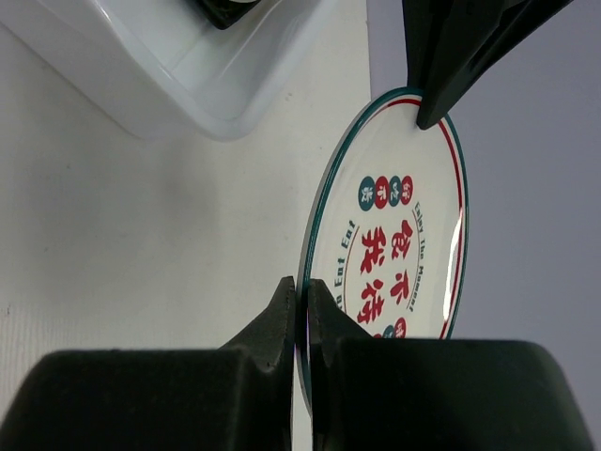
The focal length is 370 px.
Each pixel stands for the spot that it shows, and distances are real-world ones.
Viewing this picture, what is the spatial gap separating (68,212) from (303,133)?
0.347 m

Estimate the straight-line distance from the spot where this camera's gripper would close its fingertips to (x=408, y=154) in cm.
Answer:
11.1

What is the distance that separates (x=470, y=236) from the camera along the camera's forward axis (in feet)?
2.064

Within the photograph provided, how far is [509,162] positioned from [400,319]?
0.467 m

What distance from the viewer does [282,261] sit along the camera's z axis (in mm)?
525

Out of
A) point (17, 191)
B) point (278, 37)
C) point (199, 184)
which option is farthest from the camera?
point (199, 184)

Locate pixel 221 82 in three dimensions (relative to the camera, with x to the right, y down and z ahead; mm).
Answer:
(-89, -154, 389)

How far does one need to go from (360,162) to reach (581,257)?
1.705ft

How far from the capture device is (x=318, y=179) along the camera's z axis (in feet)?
1.951

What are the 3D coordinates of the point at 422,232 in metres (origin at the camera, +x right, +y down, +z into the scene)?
(0.078, 0.003, 0.246)

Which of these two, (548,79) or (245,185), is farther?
(548,79)

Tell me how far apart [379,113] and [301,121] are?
405 millimetres

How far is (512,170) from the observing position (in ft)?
1.922

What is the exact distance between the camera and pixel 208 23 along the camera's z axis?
1.418 ft

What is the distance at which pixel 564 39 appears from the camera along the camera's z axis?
536 millimetres

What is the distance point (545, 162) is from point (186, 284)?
0.543 meters

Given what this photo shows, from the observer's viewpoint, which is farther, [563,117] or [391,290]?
[563,117]

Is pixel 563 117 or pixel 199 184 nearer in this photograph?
pixel 199 184

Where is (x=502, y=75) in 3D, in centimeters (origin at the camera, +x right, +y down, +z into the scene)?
(31.9, -24.6, 58.9)

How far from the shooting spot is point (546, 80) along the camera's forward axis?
21.75 inches

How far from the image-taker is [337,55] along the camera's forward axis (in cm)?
64.7

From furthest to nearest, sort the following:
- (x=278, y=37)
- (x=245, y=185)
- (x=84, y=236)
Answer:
(x=245, y=185) → (x=278, y=37) → (x=84, y=236)

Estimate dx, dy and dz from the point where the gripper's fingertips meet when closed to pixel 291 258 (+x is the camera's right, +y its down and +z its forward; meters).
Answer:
(-0.018, 0.021, 0.391)

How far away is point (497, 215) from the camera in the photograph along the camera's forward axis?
1.974 ft

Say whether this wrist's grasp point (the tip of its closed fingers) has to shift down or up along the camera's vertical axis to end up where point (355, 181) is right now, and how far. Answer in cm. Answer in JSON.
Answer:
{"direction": "up", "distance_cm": 4.6}

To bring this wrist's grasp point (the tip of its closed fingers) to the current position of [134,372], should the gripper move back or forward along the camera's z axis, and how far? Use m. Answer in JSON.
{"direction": "back", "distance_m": 0.116}

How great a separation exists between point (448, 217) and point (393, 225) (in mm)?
72
